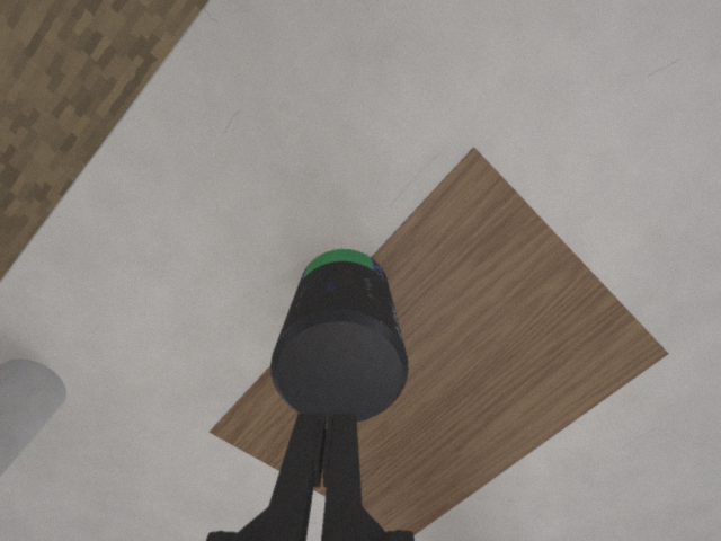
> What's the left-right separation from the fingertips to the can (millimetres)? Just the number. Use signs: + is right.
+3
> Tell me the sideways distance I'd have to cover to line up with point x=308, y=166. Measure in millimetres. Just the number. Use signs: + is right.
-25
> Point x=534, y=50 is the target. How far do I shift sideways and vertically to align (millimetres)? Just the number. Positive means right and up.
(+129, +167)
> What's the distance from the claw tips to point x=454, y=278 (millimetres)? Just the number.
181
